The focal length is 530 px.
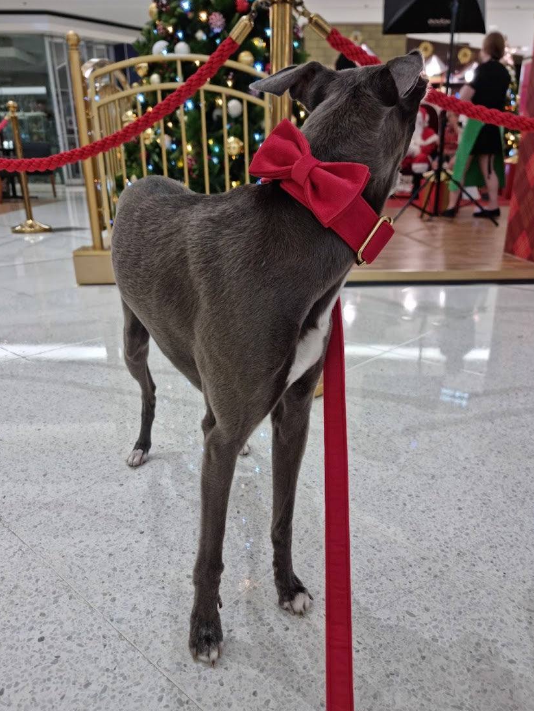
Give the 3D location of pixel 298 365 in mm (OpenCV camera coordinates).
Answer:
(61, 21, 1029)

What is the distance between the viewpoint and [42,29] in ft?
40.9

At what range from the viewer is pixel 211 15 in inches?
157

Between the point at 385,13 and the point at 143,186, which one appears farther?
the point at 385,13

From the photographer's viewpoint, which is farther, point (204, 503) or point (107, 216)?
point (107, 216)

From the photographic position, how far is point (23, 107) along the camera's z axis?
13706 mm

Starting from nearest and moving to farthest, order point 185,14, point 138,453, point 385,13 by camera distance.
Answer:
point 138,453
point 185,14
point 385,13

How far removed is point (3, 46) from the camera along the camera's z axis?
1308cm

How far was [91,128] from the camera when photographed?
3994mm

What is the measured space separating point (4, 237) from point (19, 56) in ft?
30.5

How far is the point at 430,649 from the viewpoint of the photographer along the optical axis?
3.89ft

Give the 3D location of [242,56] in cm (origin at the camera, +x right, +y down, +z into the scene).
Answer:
(-18, -223, 400)

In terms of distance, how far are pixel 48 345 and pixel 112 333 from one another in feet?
1.21

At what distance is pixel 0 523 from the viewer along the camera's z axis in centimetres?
159

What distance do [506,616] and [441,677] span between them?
269mm

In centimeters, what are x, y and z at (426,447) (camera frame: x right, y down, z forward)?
(61, 36, 203)

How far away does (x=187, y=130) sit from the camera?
4231mm

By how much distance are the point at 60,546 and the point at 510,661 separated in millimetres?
1186

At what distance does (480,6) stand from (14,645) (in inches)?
251

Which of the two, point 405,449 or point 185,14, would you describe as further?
point 185,14

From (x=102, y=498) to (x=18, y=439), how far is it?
578 millimetres

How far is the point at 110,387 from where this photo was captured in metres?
2.51

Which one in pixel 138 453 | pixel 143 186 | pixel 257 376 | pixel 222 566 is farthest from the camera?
pixel 138 453
